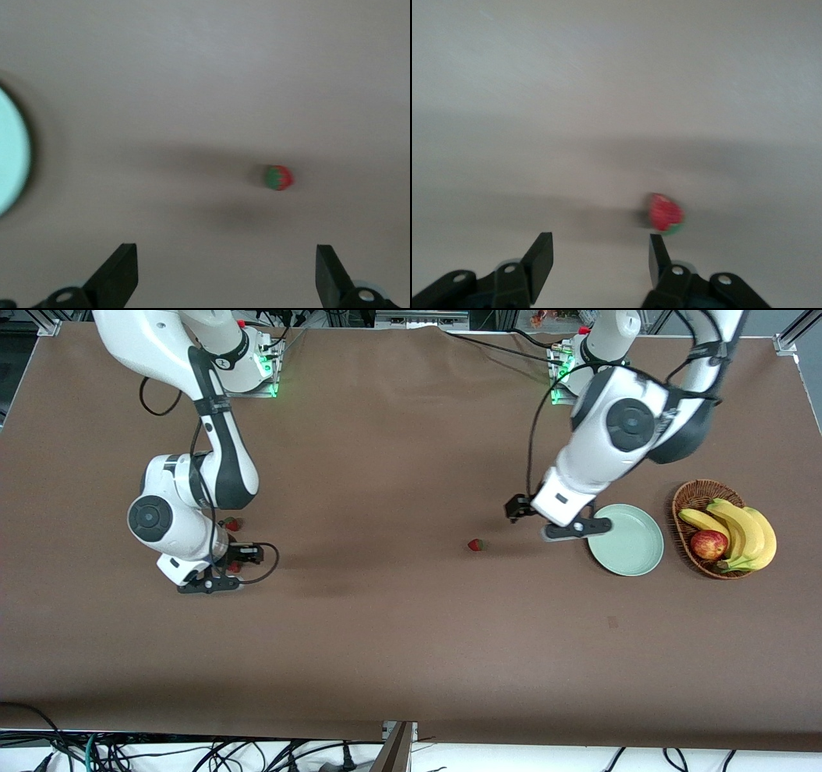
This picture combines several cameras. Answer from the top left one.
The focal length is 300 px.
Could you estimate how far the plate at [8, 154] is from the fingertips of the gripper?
around 31.7 cm
